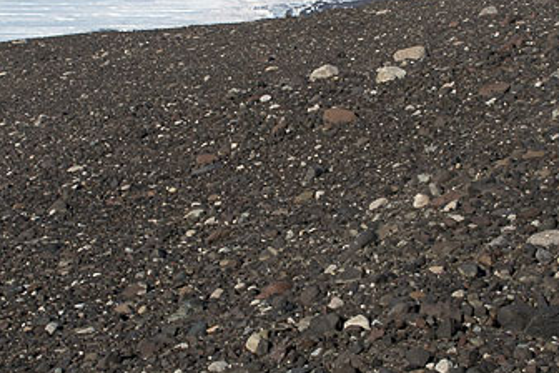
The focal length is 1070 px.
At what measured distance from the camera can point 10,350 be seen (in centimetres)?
436

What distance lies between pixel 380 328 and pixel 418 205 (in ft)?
4.25

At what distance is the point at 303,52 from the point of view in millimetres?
8818

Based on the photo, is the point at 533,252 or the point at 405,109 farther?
the point at 405,109

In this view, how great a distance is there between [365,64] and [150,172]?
86.7 inches

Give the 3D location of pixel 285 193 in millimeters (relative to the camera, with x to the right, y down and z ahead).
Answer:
(32, 41, 5883)

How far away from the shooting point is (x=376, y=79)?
745 cm

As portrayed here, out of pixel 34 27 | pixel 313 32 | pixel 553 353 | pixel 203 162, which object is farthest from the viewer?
pixel 34 27

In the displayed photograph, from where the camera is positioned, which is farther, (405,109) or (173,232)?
(405,109)

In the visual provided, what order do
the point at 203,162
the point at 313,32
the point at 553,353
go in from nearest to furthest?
the point at 553,353 < the point at 203,162 < the point at 313,32

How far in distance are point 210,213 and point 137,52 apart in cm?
465

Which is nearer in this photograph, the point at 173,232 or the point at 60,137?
the point at 173,232

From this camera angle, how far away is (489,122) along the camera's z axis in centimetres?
629

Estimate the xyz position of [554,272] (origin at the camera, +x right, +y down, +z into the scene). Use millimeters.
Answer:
(1104, 343, 4289)

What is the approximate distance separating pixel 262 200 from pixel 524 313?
2.17 meters

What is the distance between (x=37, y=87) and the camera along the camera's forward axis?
360 inches

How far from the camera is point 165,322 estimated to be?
14.6 ft

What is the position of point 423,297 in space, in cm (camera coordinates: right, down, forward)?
(56, 43, 421)

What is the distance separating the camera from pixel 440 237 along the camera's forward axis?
188 inches

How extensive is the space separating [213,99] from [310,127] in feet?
3.81

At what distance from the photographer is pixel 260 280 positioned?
476 cm

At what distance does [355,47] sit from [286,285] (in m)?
4.38

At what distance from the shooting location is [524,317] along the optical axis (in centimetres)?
395
